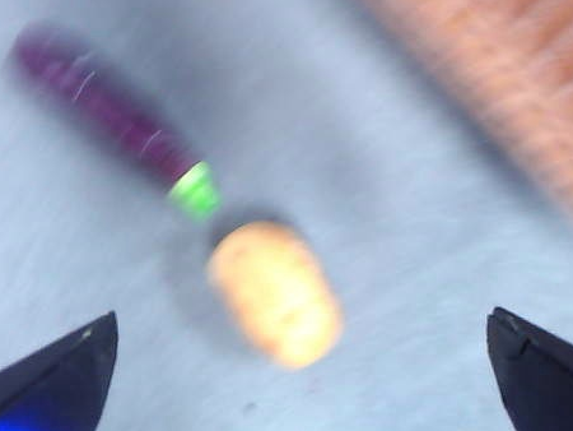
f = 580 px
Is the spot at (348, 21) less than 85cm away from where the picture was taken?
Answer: Yes
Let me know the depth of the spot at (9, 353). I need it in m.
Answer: 0.381m
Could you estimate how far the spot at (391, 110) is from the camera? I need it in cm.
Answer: 41.9cm
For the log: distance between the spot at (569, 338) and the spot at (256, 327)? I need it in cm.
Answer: 21.6cm
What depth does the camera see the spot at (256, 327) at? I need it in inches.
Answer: 13.3in
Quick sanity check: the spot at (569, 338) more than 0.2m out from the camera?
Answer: Yes
